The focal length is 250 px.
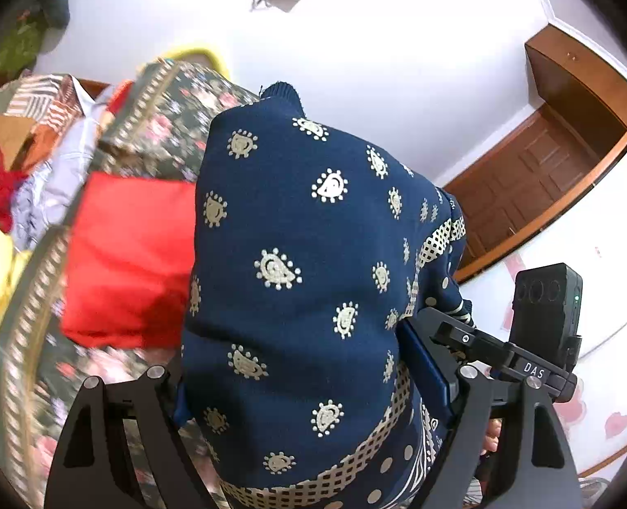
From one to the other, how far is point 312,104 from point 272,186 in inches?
57.60

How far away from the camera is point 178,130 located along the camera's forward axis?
0.346 meters

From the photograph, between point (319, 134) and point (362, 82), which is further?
point (362, 82)

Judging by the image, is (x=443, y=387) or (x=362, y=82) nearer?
(x=443, y=387)

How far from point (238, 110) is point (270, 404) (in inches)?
4.00

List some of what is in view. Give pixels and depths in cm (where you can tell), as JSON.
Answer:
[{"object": "wooden door", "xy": [529, 179]}, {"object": "red folded cloth", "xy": [127, 256], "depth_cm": 22.7}]

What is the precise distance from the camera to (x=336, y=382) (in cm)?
7.5

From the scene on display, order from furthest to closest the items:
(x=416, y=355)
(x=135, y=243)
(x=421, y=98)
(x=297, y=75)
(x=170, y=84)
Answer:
(x=421, y=98)
(x=297, y=75)
(x=170, y=84)
(x=135, y=243)
(x=416, y=355)

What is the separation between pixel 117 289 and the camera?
0.198 meters

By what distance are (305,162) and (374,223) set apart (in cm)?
3.2

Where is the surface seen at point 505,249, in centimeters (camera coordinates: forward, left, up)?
(102.1, -99.4, 2.4)

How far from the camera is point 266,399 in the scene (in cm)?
7.1

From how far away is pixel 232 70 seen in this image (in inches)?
37.79

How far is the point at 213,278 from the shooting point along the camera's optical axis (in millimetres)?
74

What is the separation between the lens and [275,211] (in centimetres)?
7.4

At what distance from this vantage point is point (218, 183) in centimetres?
7.3

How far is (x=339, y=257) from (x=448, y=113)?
196.8 cm

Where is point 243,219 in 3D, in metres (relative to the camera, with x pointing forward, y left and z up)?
(0.073, 0.021, 0.010)
